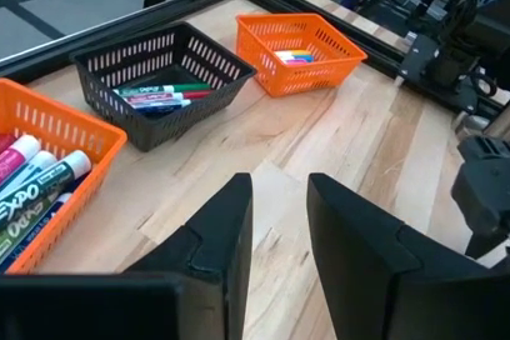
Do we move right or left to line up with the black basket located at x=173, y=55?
My answer: left.
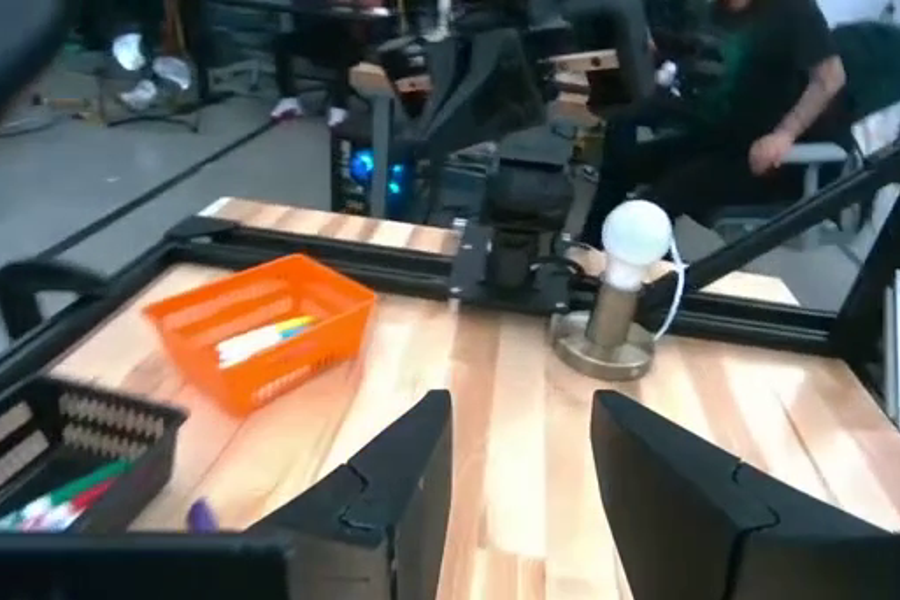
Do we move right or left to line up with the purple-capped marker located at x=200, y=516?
My answer: left.
